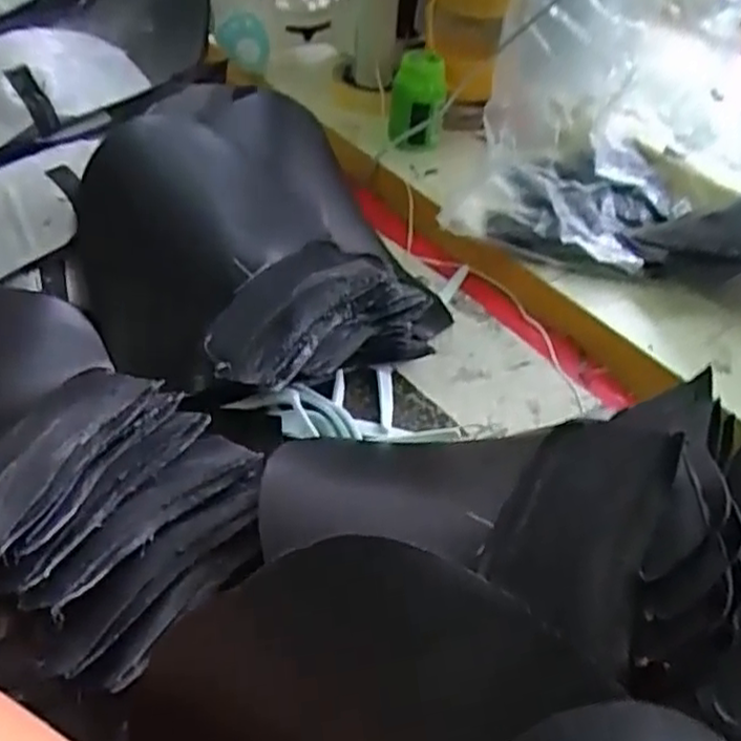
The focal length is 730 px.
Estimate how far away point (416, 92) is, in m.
0.629
